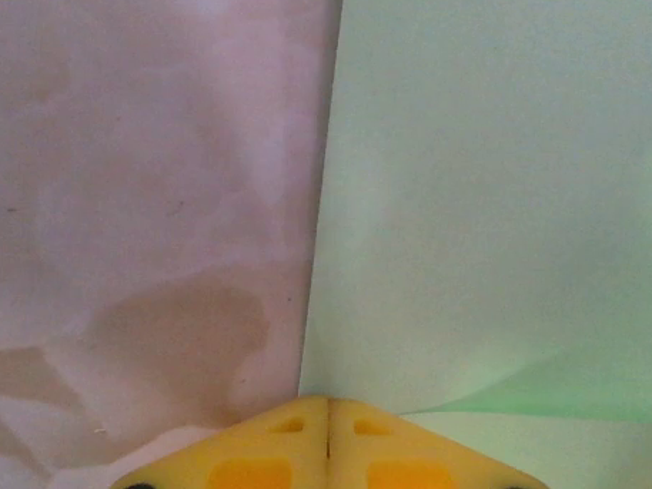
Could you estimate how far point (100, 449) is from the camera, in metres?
0.083 metres

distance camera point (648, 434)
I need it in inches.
5.1 inches

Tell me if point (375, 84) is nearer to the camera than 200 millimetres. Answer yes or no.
yes

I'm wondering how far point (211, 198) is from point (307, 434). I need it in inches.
1.4 inches

